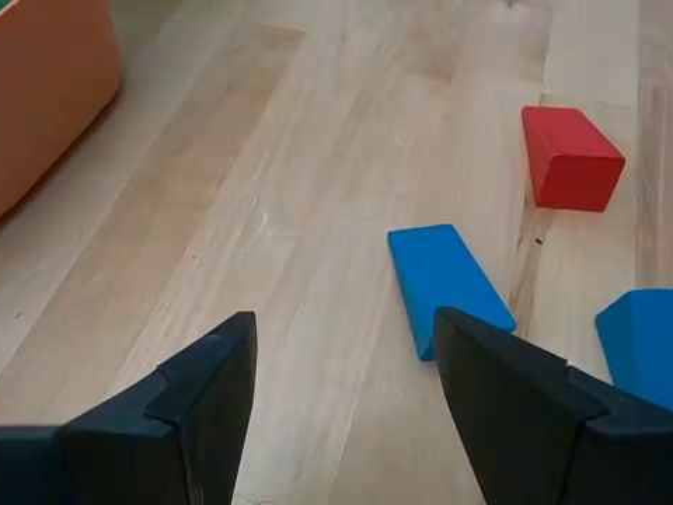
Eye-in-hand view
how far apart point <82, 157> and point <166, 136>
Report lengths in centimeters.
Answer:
5cm
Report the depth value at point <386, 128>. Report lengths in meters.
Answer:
0.24m
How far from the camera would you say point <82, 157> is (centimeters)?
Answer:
23cm
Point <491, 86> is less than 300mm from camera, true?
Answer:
yes
